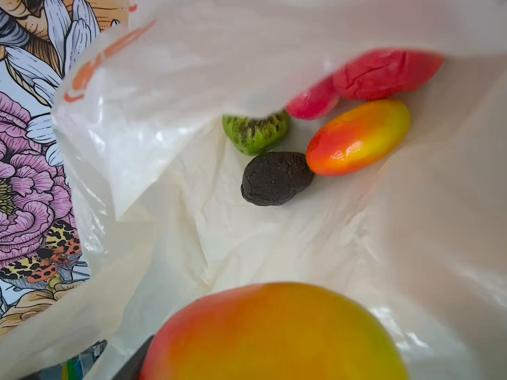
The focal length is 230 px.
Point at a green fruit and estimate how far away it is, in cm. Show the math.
Location: (254, 135)
Opposite edges: (227, 136), (287, 131)
Apparent span = sqrt((287 - 227)^2 + (136 - 131)^2) = 60 px
Physical span ≈ 6.6 cm
Distance = focal length * physical span / apparent span = 230 * 6.6 / 60 = 25.3 cm
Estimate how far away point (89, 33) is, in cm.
37.6
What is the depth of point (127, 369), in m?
0.07
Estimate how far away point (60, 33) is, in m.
0.36
